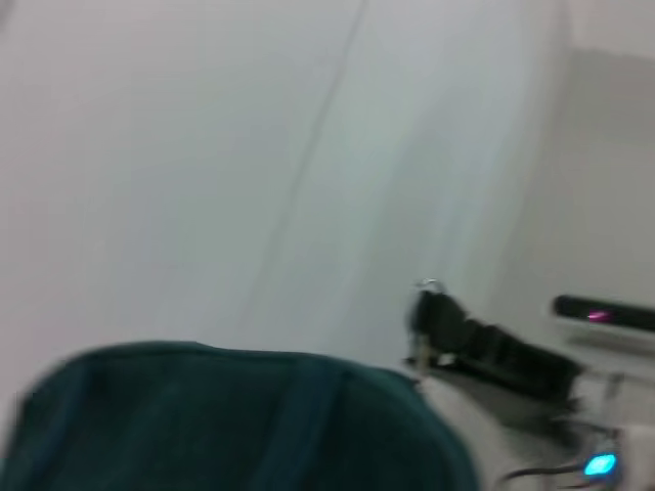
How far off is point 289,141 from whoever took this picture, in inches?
Roughly 25.5in.
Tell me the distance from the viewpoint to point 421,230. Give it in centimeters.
Roughly 100.6cm.
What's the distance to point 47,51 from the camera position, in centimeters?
Roughly 40.7cm.
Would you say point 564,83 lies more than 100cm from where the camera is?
Yes.
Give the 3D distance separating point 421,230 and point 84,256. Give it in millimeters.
Roughly 632mm.
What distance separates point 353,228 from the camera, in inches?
Roughly 32.2in.
